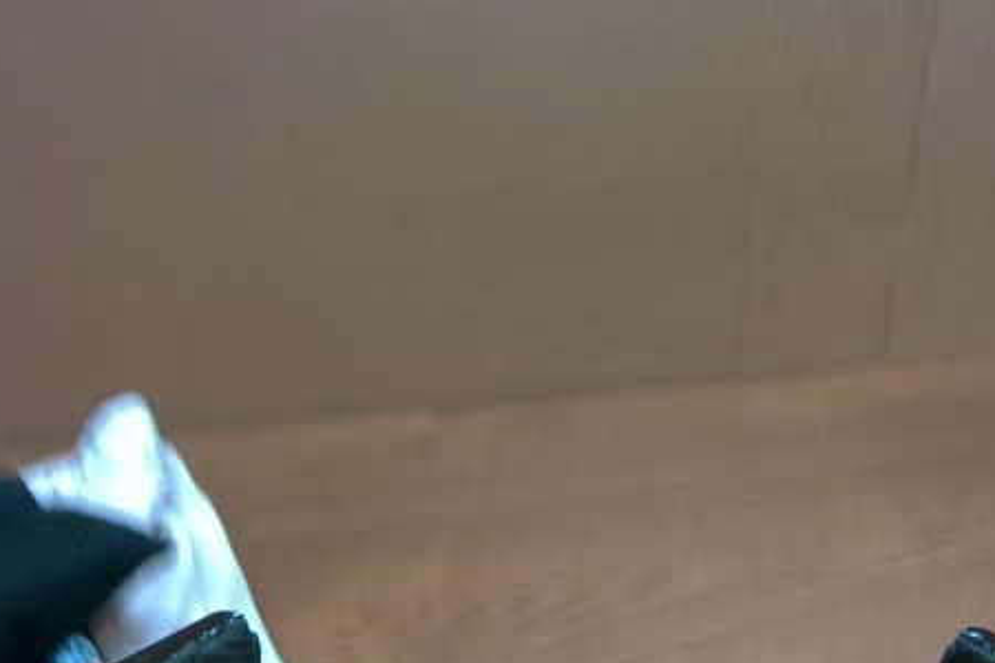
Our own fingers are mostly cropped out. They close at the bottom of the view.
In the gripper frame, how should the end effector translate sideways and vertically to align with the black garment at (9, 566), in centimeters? 21.5 centimeters to the left; 9.5 centimeters down
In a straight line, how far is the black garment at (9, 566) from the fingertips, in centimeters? 27.0 centimeters
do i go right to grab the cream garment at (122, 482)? no
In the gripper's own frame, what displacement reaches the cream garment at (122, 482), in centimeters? 24.9 centimeters to the left; 12.9 centimeters down; 24.1 centimeters forward
